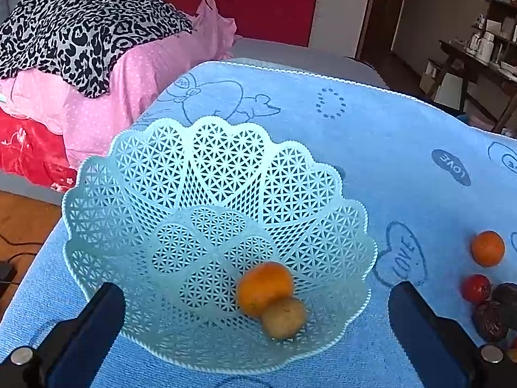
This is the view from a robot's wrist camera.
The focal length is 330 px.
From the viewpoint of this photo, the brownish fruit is 183 mm away.
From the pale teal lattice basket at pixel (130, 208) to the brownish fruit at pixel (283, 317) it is 146 mm.
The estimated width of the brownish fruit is 29 mm.
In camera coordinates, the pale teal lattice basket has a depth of 248 mm.
